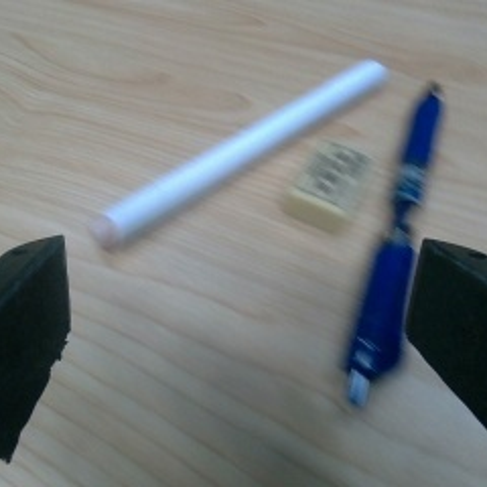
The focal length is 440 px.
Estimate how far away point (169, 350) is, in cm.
13.8
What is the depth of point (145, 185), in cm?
17.6
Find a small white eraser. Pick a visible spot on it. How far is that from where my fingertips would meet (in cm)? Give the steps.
Where the fingertips would meet: pixel (229, 268), depth ~ 11.2 cm
Small white eraser: pixel (321, 197), depth ~ 15.3 cm
Ahead = object depth - fingertip depth = 15.3 - 11.2 = 4.1 cm
Right of the fingertips ~ 3.5 cm
Down from the fingertips ~ -2.2 cm
Total distance = sqrt(ahead**2 + right**2 + down**2) = sqrt(4.1**2 + 3.5**2 + (-2.2)**2) = 5.8 cm
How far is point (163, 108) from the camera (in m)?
0.20
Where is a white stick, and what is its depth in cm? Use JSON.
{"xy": [187, 183], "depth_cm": 16.2}
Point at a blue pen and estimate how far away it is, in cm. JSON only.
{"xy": [378, 333], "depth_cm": 12.8}
